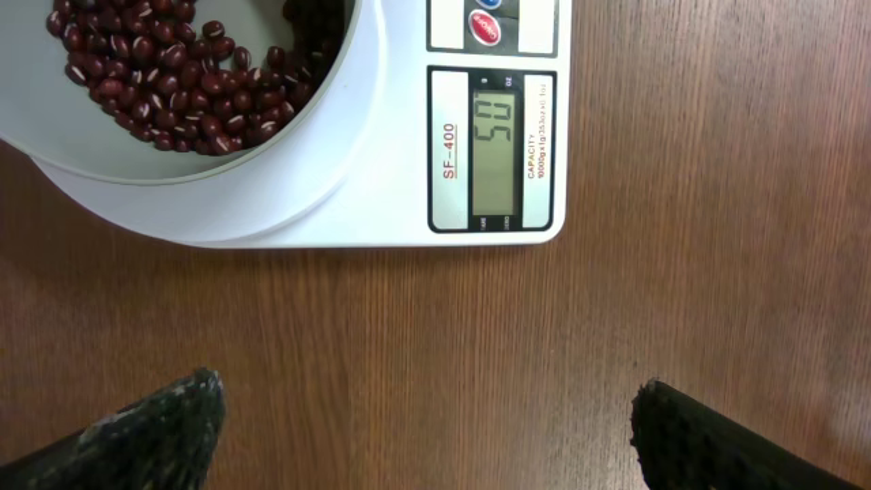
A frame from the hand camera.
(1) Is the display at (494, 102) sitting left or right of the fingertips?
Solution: Right
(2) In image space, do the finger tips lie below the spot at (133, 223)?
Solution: Yes
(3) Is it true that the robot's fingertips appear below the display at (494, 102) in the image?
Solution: Yes
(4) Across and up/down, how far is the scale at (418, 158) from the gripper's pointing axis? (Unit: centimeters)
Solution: 0.7cm left and 2.4cm up
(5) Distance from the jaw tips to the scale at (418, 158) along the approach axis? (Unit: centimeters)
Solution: 11.0cm
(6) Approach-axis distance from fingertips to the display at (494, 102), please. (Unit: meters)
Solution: 0.123m
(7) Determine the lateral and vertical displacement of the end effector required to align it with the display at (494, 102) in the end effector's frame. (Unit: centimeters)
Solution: 2.5cm right and 4.5cm up
